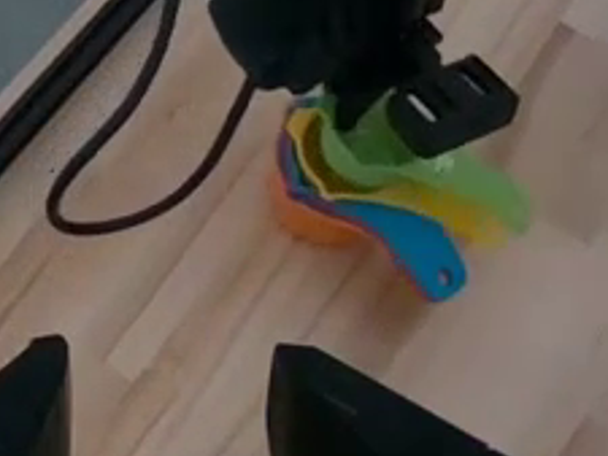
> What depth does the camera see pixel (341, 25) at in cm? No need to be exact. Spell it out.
Forty-two centimetres.
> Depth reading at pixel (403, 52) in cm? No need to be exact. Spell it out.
Forty-five centimetres.
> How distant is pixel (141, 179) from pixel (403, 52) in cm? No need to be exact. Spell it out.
Twenty-one centimetres.
